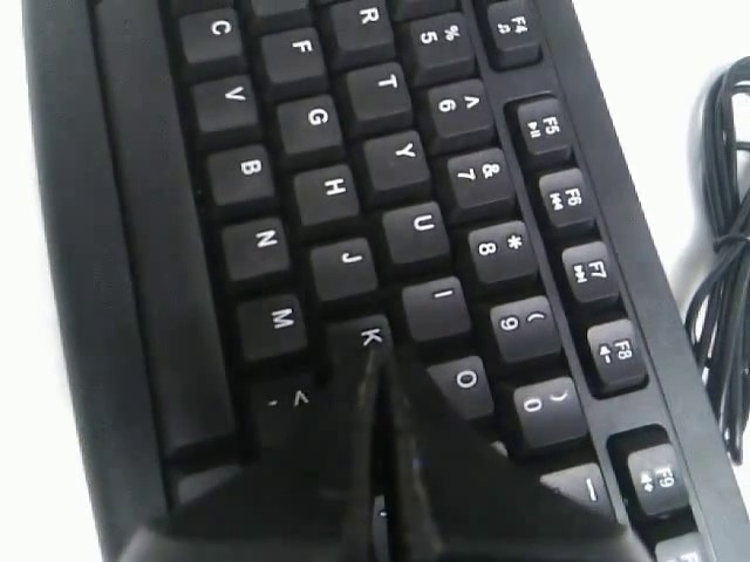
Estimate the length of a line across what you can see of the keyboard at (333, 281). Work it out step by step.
True size ≈ 14.6 cm
Endpoints: (55, 281), (665, 281)
Size in the image = 665 − 55 = 610 px
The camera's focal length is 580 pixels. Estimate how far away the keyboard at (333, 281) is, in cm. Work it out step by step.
Distance = focal length × true size / size in the image = 580 × 14.6 / 610 = 13.9 cm
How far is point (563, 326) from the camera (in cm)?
13.6
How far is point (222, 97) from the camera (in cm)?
14.3
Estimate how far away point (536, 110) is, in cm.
14.4
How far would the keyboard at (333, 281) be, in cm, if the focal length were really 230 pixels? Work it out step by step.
Distance = focal length × true size / size in the image = 230 × 14.6 / 610 = 5.5 cm
